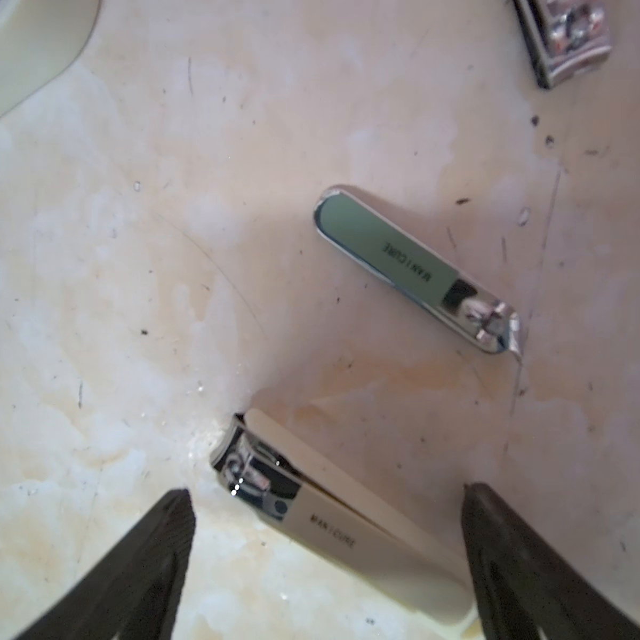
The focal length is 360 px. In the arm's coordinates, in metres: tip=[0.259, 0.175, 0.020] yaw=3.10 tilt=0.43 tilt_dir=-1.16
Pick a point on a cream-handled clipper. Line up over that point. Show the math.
Cream-handled clipper: at (340, 533)
Spot straight below the gripper: (330, 496)
Gap right in the image ≈ 0.002 m
Gap up in the image ≈ -0.012 m
Image right, in the arm's axes = (cos(yaw), sin(yaw)) = (cos(3.10), sin(3.10)) = (-0.999, 0.042)
Image up, in the arm's axes = (-sin(yaw), cos(yaw)) = (-0.042, -0.999)
Move = gap right × image right + gap up × image up = 0.002 × (-0.999, 0.042) + (-0.012) × (-0.042, -0.999) = (-0.001, 0.012) m
New position = tip + move = (0.259, 0.175) + (-0.001, 0.012) = (0.258, 0.187) m
Length of the move = √((-0.001)² + 0.012²) = 0.012 m
Lined up before moving (within 0.02 m)? 0.012 < 0.02, so yes
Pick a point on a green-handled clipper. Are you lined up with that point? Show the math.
Green-handled clipper: at (411, 271)
Spot straight below the gripper: (330, 496)
Gap right in the image ≈ 0.021 m
Gap up in the image ≈ 0.061 m
Image right, in the arm's axes = (cos(yaw), sin(yaw)) = (cos(3.10), sin(3.10)) = (-0.999, 0.042)
Image up, in the arm's axes = (-sin(yaw), cos(yaw)) = (-0.042, -0.999)
Move = gap right × image right + gap up × image up = 0.021 × (-0.999, 0.042) + 0.061 × (-0.042, -0.999) = (-0.024, -0.060) m
New position = tip + move = (0.259, 0.175) + (-0.024, -0.060) = (0.235, 0.115) m
Length of the move = √((-0.024)² + (-0.060)²) = 0.065 m
Lined up (within 0.02 m)? 0.065 ≥ 0.02, so no
